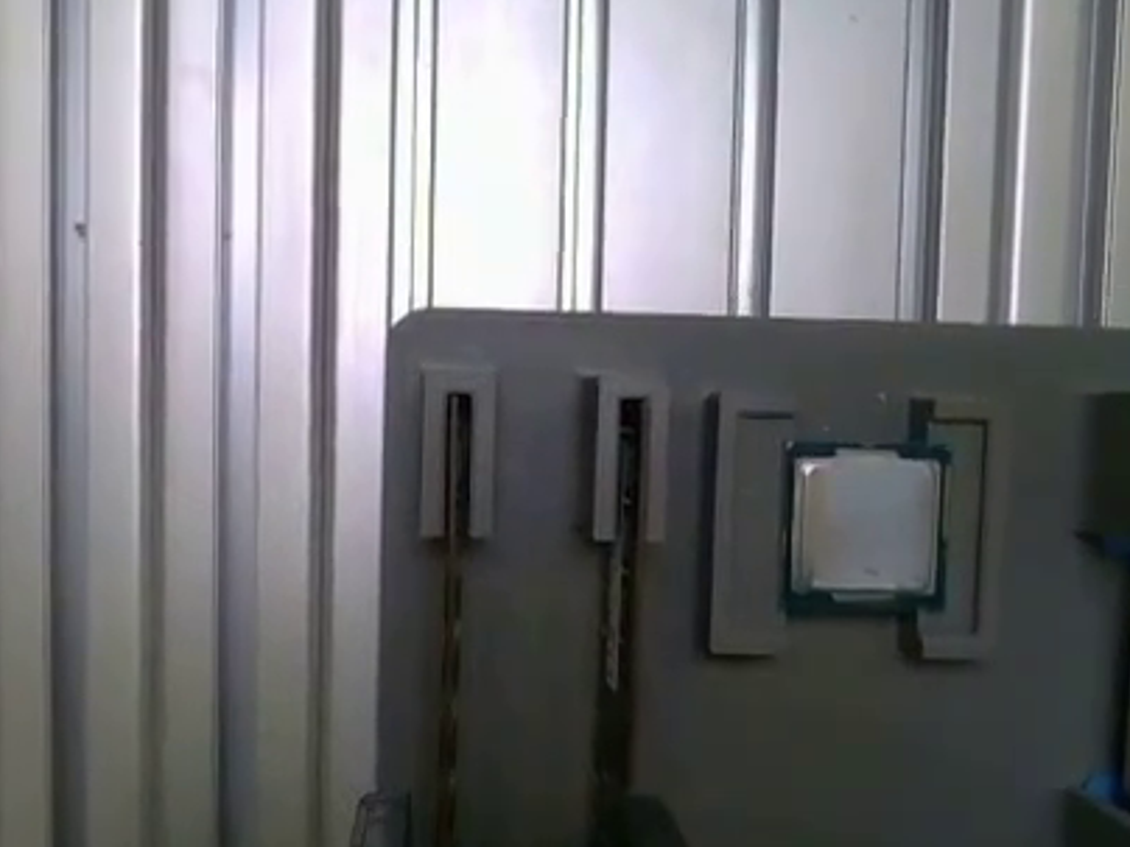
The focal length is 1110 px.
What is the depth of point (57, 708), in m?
0.26
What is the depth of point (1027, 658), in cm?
25.1
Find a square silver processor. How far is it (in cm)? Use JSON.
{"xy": [865, 529], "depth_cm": 23.7}
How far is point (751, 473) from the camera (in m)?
0.24
